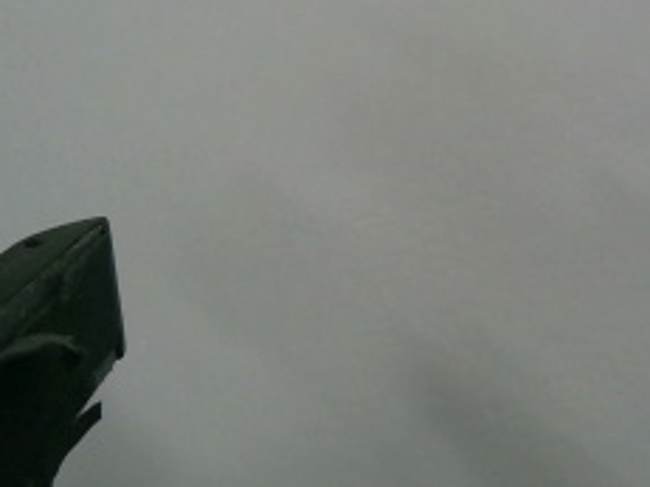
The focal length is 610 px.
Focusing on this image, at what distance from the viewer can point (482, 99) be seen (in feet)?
0.629

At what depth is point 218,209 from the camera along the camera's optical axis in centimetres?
18.5

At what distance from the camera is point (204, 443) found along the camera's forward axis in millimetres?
159

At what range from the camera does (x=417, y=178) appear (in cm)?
18.3

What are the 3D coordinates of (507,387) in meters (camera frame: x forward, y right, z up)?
(0.157, 0.047, -0.037)

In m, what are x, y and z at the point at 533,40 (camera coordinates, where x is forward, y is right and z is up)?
(0.199, 0.071, 0.069)

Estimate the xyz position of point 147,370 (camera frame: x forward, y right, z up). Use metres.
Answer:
(0.168, -0.047, -0.033)

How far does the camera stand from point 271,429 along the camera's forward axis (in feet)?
0.520

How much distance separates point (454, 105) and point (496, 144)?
0.063 feet

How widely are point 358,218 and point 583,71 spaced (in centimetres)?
9.0

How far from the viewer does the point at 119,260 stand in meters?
0.181

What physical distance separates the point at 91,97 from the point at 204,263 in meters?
0.075

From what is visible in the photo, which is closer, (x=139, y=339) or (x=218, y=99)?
(x=139, y=339)

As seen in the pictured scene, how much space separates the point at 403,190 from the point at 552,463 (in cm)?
8.3

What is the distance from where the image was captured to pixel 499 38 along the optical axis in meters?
0.201

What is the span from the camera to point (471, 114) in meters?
0.190

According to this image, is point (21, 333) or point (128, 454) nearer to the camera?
point (21, 333)

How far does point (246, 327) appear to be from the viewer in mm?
170

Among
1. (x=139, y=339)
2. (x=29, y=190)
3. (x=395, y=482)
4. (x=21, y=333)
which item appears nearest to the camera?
(x=21, y=333)

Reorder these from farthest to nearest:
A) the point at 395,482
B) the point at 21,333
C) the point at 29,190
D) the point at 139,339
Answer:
1. the point at 29,190
2. the point at 139,339
3. the point at 395,482
4. the point at 21,333

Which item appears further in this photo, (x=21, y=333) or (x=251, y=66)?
(x=251, y=66)

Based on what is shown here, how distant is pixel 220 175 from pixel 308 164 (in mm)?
27

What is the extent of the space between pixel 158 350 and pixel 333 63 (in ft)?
0.349
